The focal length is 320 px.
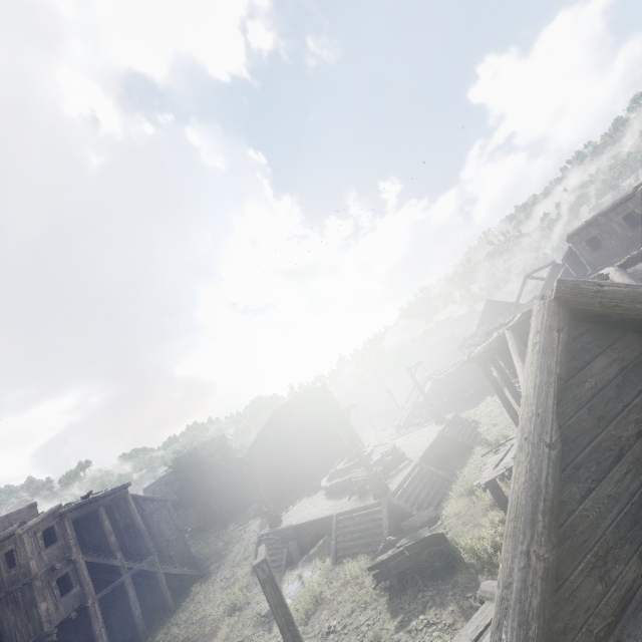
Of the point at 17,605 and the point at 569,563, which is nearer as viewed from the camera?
the point at 569,563

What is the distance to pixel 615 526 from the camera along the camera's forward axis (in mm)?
3684

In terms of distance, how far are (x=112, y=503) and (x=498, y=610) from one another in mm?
28403

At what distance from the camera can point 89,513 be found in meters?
21.7

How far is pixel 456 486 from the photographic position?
16.3m

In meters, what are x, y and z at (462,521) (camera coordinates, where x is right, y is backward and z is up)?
(5.95, -13.45, -8.39)

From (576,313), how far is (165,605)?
108 ft

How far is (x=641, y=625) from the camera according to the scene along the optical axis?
316 centimetres

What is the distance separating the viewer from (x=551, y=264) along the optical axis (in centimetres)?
3594

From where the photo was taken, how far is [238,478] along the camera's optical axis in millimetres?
46125

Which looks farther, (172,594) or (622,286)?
(172,594)

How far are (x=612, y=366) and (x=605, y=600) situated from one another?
290 cm

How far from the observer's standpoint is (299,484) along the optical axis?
40750 mm

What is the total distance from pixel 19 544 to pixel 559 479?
26.9 m

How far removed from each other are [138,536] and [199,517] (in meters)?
25.2

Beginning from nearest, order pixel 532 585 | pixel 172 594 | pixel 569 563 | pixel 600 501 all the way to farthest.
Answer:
pixel 532 585, pixel 569 563, pixel 600 501, pixel 172 594

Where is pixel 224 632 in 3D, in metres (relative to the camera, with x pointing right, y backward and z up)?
(-4.52, -14.99, -14.55)

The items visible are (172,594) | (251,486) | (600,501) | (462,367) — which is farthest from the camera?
(251,486)

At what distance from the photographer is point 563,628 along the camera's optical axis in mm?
3133

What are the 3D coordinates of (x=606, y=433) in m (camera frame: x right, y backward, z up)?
(3.70, -4.16, -1.46)

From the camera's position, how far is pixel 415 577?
11.3m

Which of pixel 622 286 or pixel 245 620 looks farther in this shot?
pixel 245 620

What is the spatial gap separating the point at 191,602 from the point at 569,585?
27563 mm
